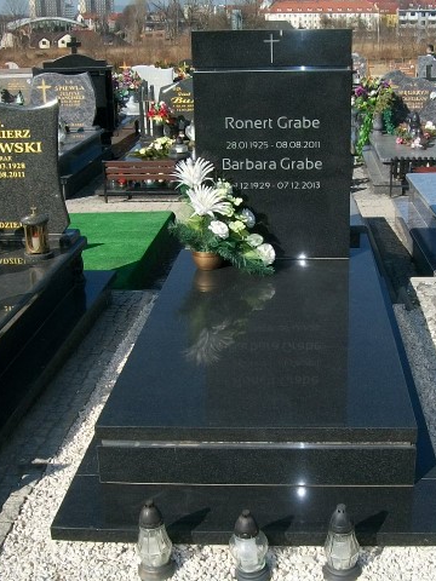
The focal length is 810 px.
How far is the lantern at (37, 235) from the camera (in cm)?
388.1
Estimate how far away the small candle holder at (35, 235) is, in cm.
388.1
